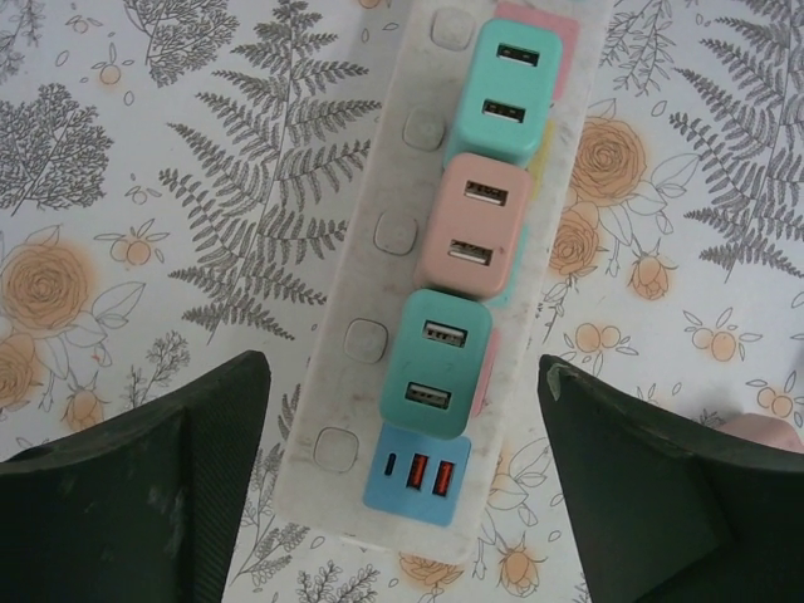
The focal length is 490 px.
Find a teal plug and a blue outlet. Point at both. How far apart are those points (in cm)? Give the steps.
Teal plug: pixel (445, 329), depth ≈ 14.2 cm
Blue outlet: pixel (417, 471), depth ≈ 18.2 cm
Gap across the image ≈ 5.5 cm
Depth gap = 18.2 - 14.2 = 4.0 cm
Distance = sqrt(gap across the image^2 + depth gap^2) = sqrt(5.5^2 + 4.0^2) = 6.8 cm
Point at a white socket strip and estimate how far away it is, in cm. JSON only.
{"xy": [319, 489], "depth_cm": 18.1}
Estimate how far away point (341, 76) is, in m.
0.220
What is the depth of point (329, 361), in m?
0.184
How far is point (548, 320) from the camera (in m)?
0.217
